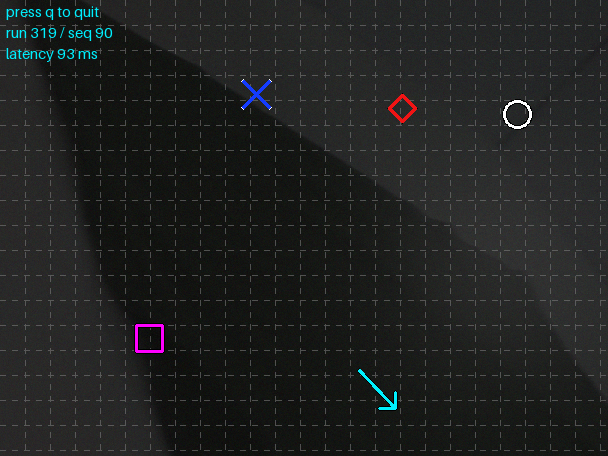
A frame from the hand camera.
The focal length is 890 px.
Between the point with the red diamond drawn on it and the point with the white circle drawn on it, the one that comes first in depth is the point with the red diamond drawn on it.
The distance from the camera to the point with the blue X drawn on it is 0.669 m.
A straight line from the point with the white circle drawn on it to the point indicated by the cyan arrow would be 0.971 m long.
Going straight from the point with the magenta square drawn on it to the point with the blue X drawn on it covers 0.363 m.
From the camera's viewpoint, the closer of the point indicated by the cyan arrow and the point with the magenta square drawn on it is the point with the magenta square drawn on it.
